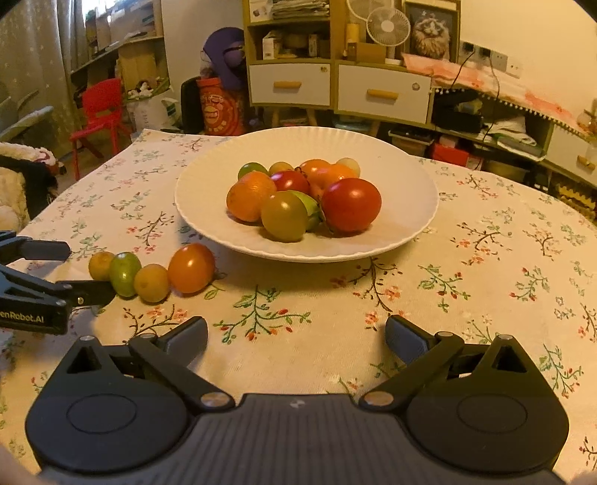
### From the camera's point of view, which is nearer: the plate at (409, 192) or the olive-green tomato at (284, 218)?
Between the plate at (409, 192) and the olive-green tomato at (284, 218), the lens is nearest to the olive-green tomato.

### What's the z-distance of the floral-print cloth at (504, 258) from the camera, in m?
Relative to the camera, the floral-print cloth at (504, 258) sits at a depth of 0.182 metres.

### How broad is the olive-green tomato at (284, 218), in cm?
The olive-green tomato at (284, 218) measures 3.1 centimetres across.

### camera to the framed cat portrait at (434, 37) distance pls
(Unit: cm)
The distance between the lens and the framed cat portrait at (434, 37) is 81.3 centimetres.

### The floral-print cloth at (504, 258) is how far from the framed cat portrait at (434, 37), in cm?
Straight-line distance, the framed cat portrait at (434, 37) to the floral-print cloth at (504, 258): 121.0 centimetres.

